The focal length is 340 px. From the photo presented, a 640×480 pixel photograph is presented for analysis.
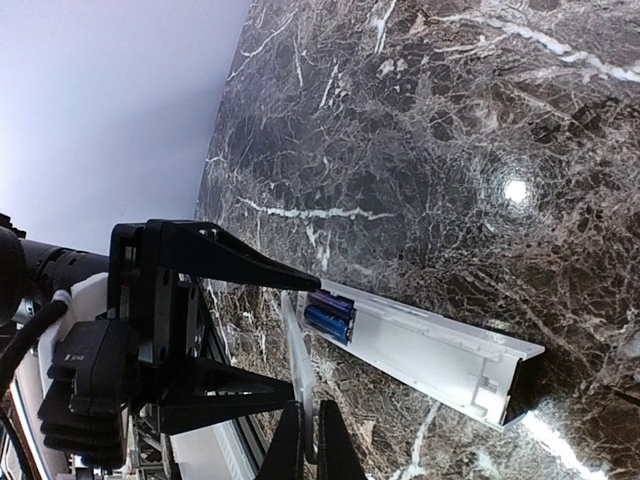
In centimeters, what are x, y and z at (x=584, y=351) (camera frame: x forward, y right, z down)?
(8.8, 9.5, 3.8)

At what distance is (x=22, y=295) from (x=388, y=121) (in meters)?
0.234

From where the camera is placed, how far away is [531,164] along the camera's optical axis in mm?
115

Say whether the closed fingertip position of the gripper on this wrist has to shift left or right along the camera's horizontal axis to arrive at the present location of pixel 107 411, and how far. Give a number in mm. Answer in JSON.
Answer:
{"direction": "left", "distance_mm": 53}

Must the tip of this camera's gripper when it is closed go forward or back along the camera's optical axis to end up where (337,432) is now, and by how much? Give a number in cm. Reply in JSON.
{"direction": "back", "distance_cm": 2.0}

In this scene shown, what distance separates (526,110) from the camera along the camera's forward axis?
0.383ft

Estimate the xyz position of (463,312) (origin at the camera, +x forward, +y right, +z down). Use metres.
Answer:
(0.137, 0.067, 0.031)

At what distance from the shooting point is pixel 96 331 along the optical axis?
0.319 feet

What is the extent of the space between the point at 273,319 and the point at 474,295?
0.200m

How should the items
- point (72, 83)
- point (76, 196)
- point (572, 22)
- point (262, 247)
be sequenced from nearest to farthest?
point (572, 22) → point (262, 247) → point (72, 83) → point (76, 196)

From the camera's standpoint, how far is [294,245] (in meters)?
0.279

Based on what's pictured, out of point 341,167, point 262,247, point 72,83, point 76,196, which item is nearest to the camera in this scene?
point 341,167

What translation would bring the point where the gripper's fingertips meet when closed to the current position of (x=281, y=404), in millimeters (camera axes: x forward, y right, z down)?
(76, -16, 36)

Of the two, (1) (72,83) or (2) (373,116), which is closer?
(2) (373,116)

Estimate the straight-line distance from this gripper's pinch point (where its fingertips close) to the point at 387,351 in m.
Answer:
0.059

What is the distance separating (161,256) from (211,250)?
0.076 feet

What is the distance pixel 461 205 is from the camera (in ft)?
0.476

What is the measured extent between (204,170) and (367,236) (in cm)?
51.7

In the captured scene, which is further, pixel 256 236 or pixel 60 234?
pixel 60 234

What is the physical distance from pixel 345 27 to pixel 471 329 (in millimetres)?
248

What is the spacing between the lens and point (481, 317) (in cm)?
12.9

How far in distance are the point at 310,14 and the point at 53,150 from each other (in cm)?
56.3

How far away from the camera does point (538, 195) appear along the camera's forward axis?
0.112 m

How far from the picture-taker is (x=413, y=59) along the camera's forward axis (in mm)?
177

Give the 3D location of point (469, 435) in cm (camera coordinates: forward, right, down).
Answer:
(12.2, 6.9, 8.5)

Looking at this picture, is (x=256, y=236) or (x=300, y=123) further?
(x=256, y=236)

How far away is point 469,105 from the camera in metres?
0.143
